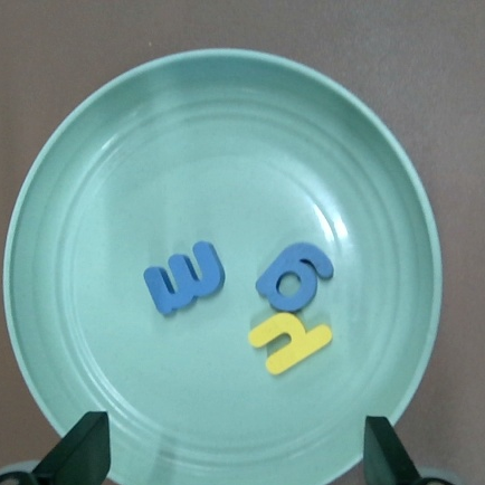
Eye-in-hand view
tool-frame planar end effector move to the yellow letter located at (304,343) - 28 millimeters right and 28 millimeters up
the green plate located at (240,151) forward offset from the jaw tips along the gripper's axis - 52 millimeters
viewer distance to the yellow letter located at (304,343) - 193 millimeters
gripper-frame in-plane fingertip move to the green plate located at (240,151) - 1 millimeter left and 116 millimeters up
